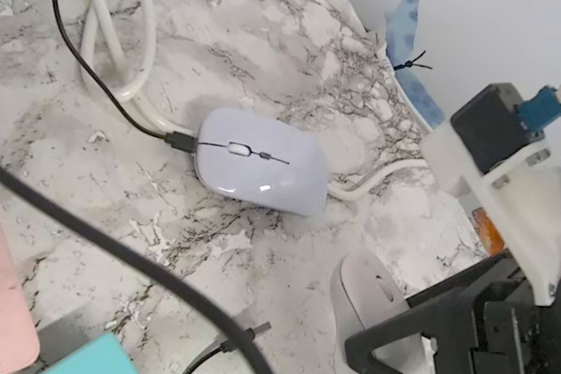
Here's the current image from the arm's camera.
Set the gripper width for the mouse near (261,160): how wide is it? (Unit: centimetres) Best guess: 5.8 cm.
From where this photo was taken, how far away is the mouse near (261,160)? (Unit: centimetres) I'd estimate 36.9 cm.
